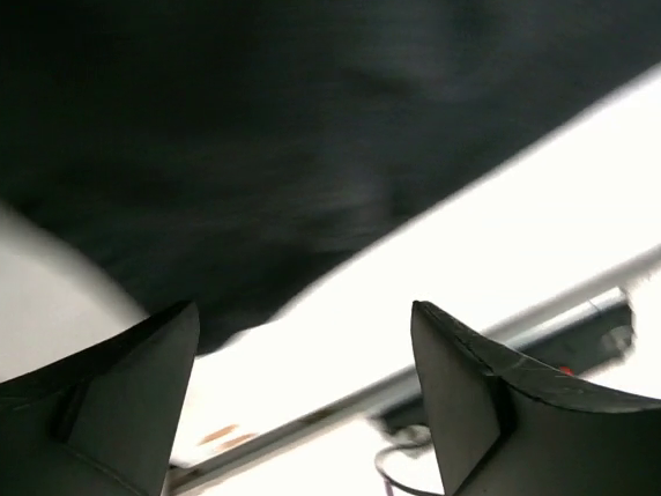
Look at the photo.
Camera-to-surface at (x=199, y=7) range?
About 13.8 cm.
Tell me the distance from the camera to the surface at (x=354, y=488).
About 40.8 cm.
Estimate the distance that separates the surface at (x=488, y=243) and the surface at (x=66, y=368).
About 20.6 cm.
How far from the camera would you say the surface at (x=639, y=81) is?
About 19.3 cm.
